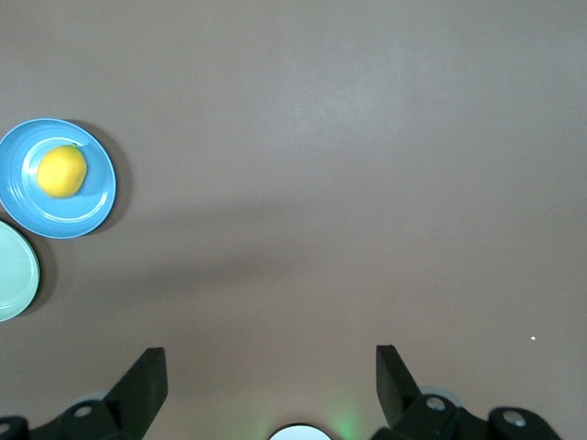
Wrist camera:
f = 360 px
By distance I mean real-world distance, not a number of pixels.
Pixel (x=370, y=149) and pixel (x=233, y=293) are 35.4cm apart.
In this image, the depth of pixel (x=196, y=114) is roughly 59.0cm.
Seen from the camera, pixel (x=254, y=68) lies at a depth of 57.7cm.
